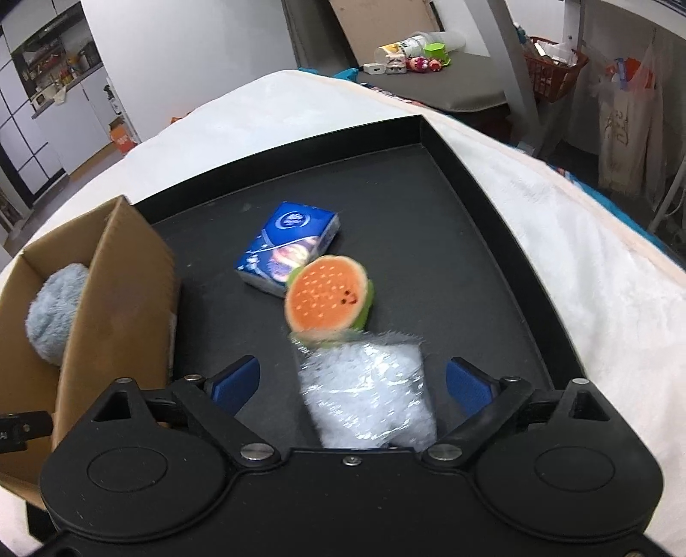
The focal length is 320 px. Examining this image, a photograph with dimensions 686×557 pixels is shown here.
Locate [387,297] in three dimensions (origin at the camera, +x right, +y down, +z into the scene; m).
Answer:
(0.022, 0.008, 0.192)

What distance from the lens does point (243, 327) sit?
195 mm

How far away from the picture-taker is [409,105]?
32.4 cm

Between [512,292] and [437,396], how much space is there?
80 millimetres

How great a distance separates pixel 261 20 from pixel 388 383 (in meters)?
1.553

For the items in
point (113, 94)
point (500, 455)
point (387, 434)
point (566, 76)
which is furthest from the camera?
point (113, 94)

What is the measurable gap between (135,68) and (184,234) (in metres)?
1.245

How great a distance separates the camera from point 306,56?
0.557 m

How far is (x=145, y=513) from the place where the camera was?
0.034 metres

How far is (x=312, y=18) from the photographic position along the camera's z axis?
50.3 cm

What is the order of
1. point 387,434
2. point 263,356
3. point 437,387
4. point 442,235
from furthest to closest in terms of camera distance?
point 442,235 > point 263,356 > point 437,387 > point 387,434

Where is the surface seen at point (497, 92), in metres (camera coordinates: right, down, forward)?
(0.239, -0.312, 0.414)

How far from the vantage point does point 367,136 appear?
0.862ft

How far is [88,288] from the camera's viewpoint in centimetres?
11.4

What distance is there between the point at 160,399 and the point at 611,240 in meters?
0.279

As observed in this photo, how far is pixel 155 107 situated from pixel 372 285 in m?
1.381

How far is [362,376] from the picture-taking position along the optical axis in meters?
0.132

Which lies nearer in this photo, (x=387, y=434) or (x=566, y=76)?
(x=387, y=434)

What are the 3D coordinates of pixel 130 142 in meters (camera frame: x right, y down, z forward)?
(-1.280, -0.824, 1.405)

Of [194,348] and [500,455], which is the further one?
[194,348]

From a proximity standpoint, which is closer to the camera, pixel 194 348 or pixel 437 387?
pixel 437 387

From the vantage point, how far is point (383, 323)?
0.183 metres

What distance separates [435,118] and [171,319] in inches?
11.96
